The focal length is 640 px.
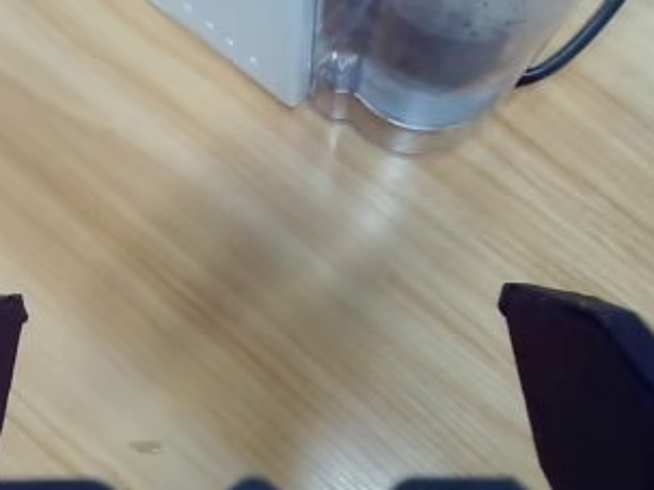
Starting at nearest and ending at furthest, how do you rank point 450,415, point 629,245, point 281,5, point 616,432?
point 616,432 → point 281,5 → point 450,415 → point 629,245

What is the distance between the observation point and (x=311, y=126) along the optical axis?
291mm

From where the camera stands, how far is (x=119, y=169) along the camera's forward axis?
0.922ft

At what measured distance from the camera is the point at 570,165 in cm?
29.4

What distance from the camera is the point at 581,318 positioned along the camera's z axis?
10.1 centimetres

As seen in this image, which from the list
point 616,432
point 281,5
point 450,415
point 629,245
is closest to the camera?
point 616,432

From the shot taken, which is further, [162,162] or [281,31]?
[162,162]

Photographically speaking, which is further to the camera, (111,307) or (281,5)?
(111,307)

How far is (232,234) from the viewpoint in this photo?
27.8cm

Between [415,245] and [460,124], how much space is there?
0.168 ft

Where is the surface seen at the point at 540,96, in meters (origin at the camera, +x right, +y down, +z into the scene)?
(0.091, -0.063, 0.300)

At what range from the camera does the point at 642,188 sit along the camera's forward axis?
0.29 meters

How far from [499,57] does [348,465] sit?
160 mm

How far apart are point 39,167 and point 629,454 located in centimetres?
26.3

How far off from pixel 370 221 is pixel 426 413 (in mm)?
85

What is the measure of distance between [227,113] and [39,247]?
10.2 cm

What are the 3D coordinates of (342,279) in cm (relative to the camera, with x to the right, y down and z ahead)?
(0.6, 1.5, 27.6)

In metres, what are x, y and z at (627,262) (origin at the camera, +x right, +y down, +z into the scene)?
(0.124, 0.008, 0.285)

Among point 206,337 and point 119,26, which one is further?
point 119,26

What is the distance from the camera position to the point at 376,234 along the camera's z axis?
0.925ft

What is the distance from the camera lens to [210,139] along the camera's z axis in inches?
11.30

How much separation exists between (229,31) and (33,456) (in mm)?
194

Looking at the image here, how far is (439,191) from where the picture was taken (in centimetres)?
28.8
